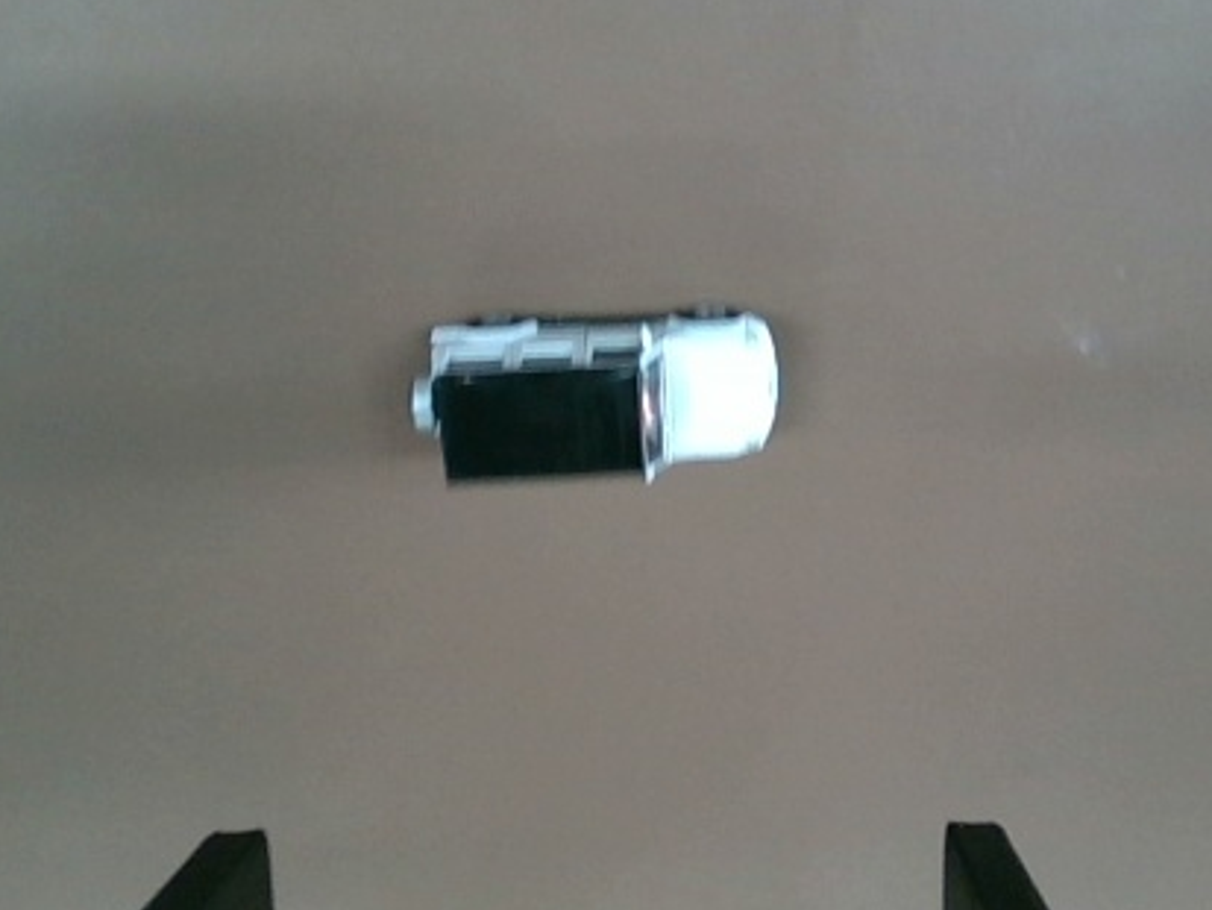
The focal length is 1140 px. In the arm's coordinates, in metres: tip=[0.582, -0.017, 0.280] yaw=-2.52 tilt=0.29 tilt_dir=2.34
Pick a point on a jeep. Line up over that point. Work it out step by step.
Jeep: pixel (597, 397)
Where the gripper would land: (623, 304)
Error right in the image ≈ -0.010 m
Error up in the image ≈ -0.020 m
Image right, in the arm's axes = (cos(yaw), sin(yaw)) = (cos(-2.52), sin(-2.52)) = (-0.813, -0.582)
Image up, in the arm's axes = (-sin(yaw), cos(yaw)) = (0.582, -0.813)
Move = error right × image right + error up × image up = -0.010 × (-0.813, -0.582) + (-0.020) × (0.582, -0.813) = (-0.004, 0.022) m
Goal = tip + move = (0.582, -0.017) + (-0.004, 0.022) = (0.578, 0.005) m
Distance to move = √((-0.004)² + 0.022²) = 0.022 m
Lined up before the move (within 0.02 m)? 0.022 ≥ 0.02, so no
